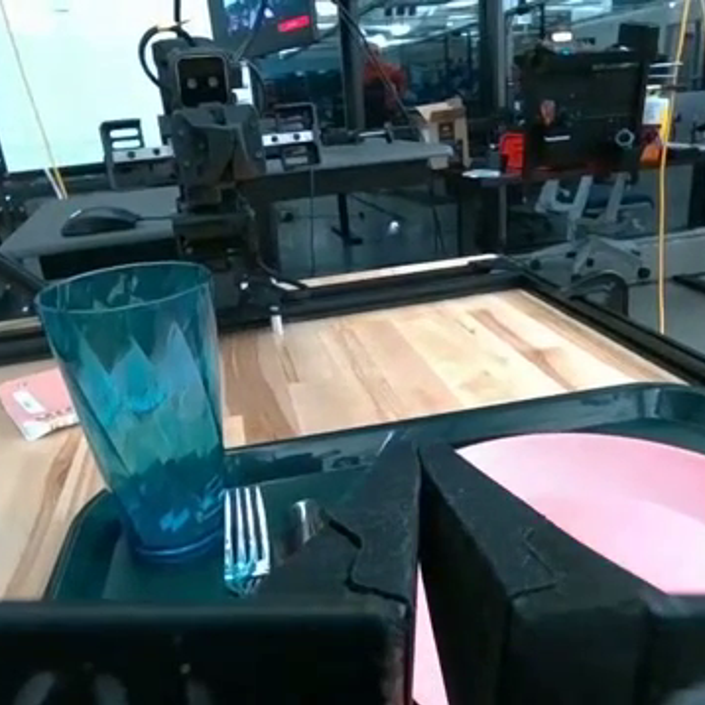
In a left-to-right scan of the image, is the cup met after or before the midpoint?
before
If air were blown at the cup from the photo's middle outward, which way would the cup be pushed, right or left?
left
